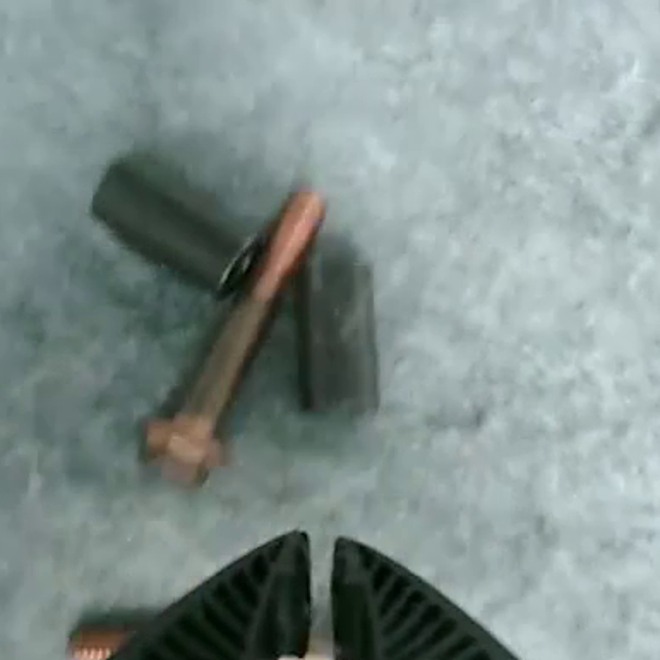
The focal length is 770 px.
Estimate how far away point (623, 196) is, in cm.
19.8
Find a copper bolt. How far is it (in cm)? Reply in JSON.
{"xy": [184, 444], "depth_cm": 15.9}
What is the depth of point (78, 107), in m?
0.180
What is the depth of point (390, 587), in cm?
11.5
